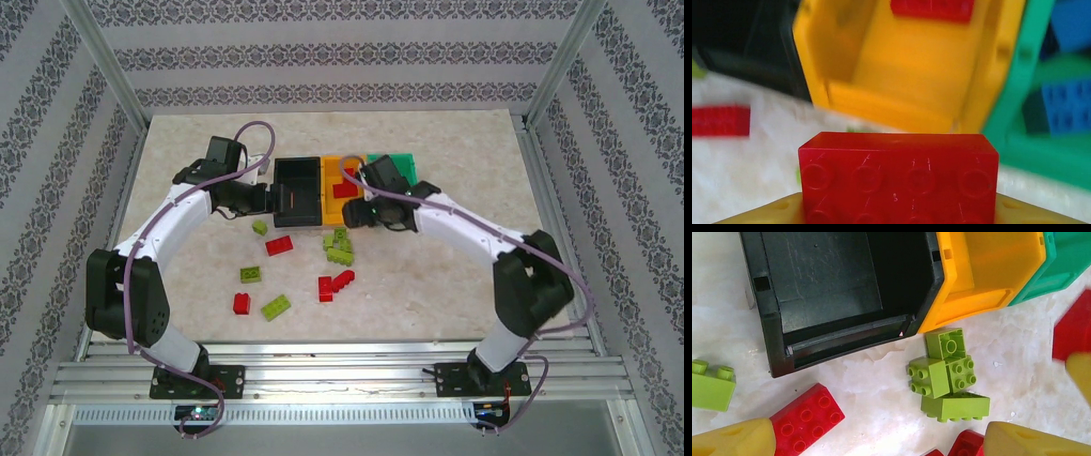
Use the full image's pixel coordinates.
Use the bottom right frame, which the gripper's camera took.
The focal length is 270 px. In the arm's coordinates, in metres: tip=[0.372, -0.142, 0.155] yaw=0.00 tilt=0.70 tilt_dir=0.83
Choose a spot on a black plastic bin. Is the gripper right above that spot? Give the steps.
Black plastic bin: pixel (827, 258)
Spot straight below the gripper: (793, 383)
Gap right in the image: about 0.024 m
Gap up in the image: about 0.104 m
Image right, in the arm's axes = (cos(yaw), sin(yaw)) = (cos(0.00), sin(0.00)) = (1.000, 0.000)
Image up, in the arm's axes = (-sin(yaw), cos(yaw)) = (0.000, 1.000)
Move = gap right * image right + gap up * image up = 0.024 * (1.000, 0.000) + 0.104 * (0.000, 1.000) = (0.024, 0.104) m
Goal = tip + move = (0.372, -0.142) + (0.024, 0.104) = (0.396, -0.038) m
Length of the move = sqrt(0.024^2 + 0.104^2) = 0.107 m
Lined up (within 0.02 m)? 0.107 >= 0.02, so no
